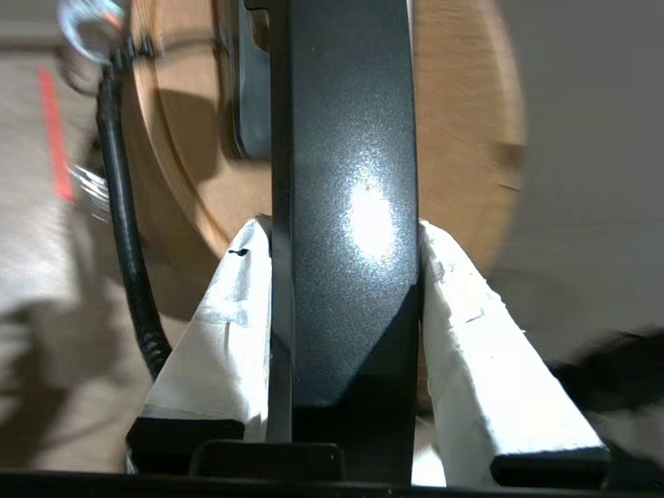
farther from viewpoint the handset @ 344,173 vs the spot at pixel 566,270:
the spot at pixel 566,270
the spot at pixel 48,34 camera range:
71.0 centimetres
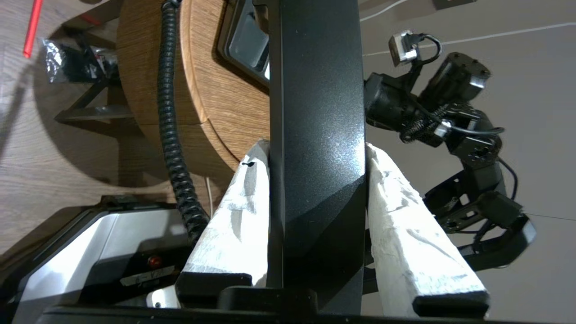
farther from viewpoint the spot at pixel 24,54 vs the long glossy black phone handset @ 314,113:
the spot at pixel 24,54
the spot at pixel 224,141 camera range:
38.9 centimetres
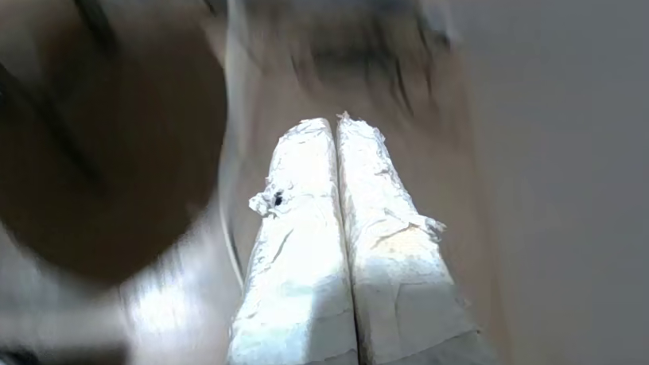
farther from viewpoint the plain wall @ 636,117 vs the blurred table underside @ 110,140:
the blurred table underside
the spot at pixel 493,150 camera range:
71.9 centimetres
